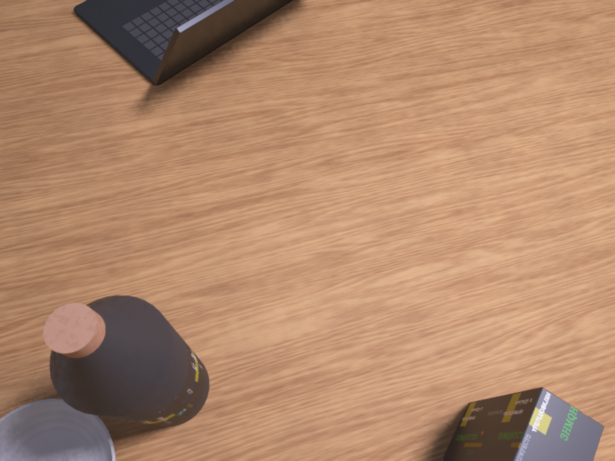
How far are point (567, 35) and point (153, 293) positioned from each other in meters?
0.88

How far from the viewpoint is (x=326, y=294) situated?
612mm

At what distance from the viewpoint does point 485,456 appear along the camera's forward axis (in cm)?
43.5

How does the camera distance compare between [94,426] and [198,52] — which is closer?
[94,426]

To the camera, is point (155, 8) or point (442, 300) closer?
point (442, 300)

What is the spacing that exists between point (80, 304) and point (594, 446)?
42.8 centimetres

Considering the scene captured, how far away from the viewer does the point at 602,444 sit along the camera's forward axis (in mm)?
557

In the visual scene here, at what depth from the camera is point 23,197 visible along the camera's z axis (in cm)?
64.1

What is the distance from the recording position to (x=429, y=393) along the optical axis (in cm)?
56.8

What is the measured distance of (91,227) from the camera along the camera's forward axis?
0.63 m

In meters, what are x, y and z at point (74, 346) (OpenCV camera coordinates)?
(-0.135, 0.068, 0.263)

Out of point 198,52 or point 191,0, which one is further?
point 191,0

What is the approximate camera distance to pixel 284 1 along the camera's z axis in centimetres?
80.8

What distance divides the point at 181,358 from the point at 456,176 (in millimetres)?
512

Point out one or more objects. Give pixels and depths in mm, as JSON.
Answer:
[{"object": "bottle", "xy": [124, 363], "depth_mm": 302}]

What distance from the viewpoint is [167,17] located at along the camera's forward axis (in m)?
0.79

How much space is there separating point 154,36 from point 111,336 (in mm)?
639

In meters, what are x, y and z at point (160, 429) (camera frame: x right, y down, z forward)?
(-0.171, 0.231, 0.528)
